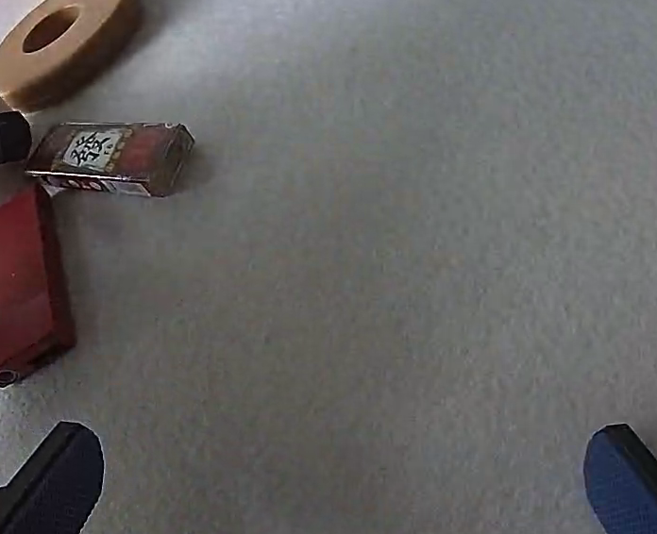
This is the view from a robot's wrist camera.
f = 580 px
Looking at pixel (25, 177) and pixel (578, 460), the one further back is pixel (25, 177).
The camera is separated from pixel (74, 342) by 16.0 centimeters.
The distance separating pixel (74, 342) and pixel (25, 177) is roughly 7.9 centimeters.
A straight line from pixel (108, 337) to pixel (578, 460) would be 12.8 centimeters long.
